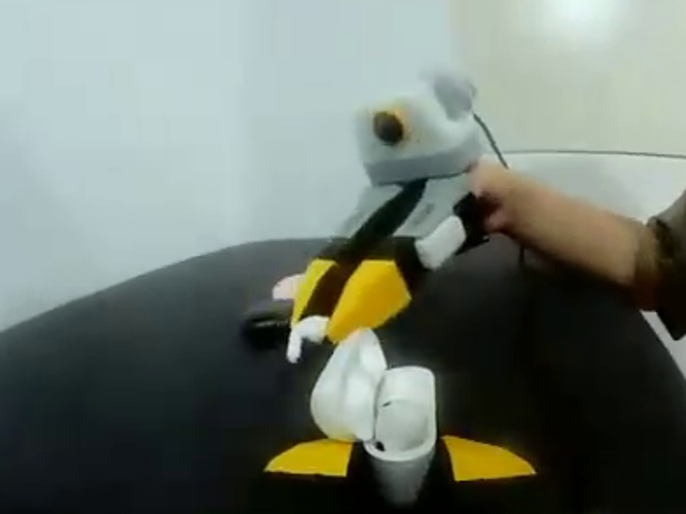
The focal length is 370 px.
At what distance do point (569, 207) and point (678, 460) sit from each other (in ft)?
0.743

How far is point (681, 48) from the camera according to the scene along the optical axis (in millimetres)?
376

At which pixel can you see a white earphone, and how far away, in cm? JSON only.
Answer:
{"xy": [311, 328], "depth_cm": 19.1}

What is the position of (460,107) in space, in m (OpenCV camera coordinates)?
(0.072, -0.096, 0.214)

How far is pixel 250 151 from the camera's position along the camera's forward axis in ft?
2.738

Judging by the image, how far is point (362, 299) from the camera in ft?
0.601

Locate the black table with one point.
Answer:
[57, 449]

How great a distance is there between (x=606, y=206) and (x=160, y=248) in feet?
2.711

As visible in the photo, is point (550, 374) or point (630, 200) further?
point (630, 200)

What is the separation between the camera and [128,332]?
1.022 ft

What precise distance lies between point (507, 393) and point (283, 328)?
0.157m

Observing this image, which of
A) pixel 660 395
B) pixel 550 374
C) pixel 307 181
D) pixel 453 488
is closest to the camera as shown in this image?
pixel 453 488

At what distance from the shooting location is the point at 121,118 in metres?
0.542

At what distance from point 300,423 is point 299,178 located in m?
0.685

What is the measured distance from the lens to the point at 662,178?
0.470 meters

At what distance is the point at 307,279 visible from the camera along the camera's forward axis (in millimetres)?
223

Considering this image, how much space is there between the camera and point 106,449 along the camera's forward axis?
0.142m

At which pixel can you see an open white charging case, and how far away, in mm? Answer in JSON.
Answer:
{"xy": [393, 423], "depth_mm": 102}

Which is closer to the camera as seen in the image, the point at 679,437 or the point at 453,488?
the point at 453,488

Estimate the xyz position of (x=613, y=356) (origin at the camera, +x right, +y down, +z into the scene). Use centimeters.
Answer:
(15.7, 6.0, 17.1)
